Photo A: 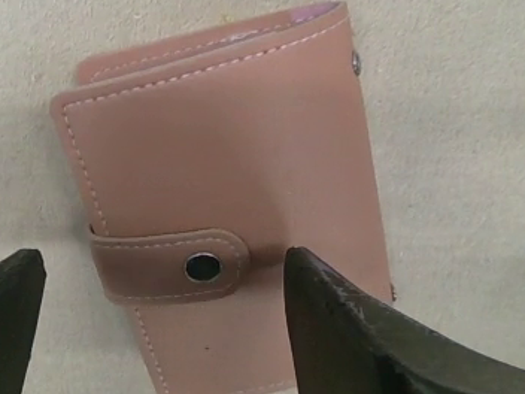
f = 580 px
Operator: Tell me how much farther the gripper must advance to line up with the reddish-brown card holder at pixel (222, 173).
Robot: 0.015 meters
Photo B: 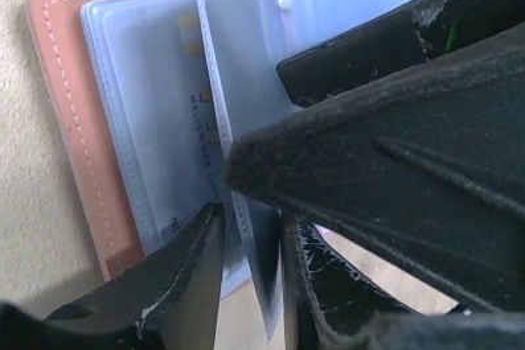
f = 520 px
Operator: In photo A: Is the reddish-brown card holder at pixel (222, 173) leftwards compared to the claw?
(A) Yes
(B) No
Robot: B
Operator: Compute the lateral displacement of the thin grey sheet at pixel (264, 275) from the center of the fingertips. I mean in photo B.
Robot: 0.003 meters to the right
